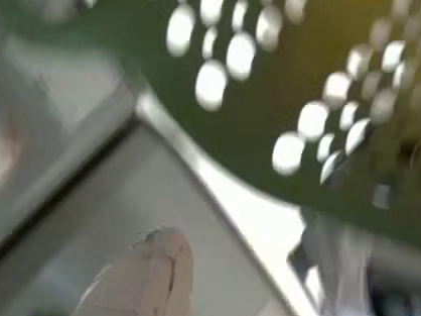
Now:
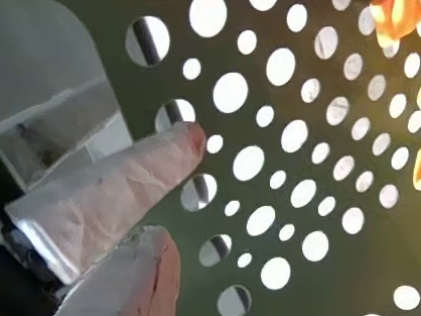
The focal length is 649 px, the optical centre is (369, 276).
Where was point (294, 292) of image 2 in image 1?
[284, 45]
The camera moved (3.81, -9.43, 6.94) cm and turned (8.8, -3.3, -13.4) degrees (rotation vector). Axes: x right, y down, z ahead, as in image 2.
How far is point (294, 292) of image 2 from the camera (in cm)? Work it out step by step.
Same point in image 1: (284, 45)
Lens distortion: small
Corrected for the turn = (284, 45) rotated by (-8.8, 3.3, 13.4) degrees = (366, 144)
Shift in y = 144 - 292 = -148 px
Pixels from centre = 144 - 276 = -132 px
Depth = (focal length · move down - pixels from centre · move ahead) / shift = (649 · (-9.43) - (-132) · 6.94) / (-148) = (-6120.07 - (-916.08)) / (-148) = -5203.99 / (-148) = 35.2 cm
